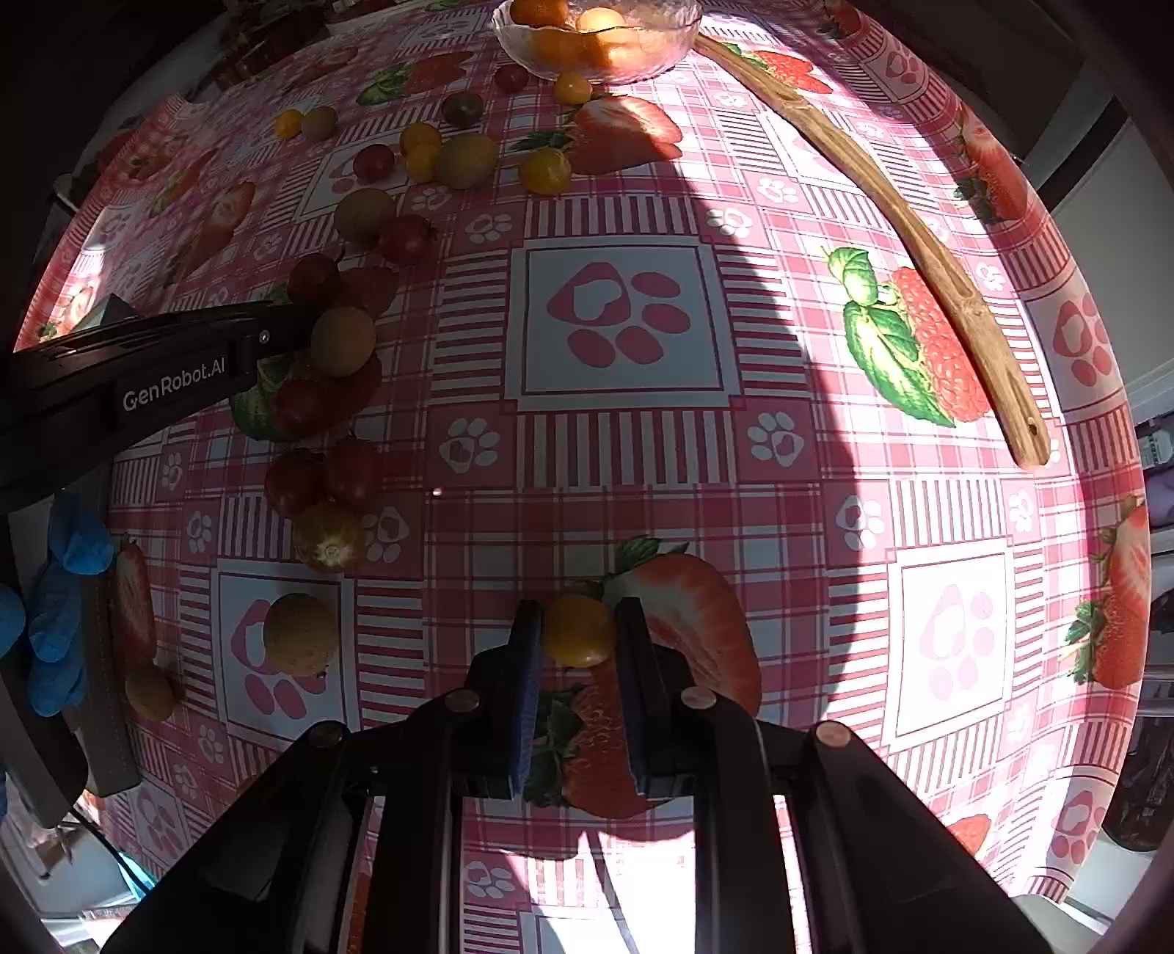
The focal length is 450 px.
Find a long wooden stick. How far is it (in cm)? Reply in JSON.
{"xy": [837, 153], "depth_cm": 15.0}
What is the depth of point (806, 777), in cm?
6.1
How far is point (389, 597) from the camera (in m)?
0.13
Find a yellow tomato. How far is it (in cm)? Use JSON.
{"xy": [577, 624], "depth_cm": 11.7}
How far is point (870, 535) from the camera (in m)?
0.13
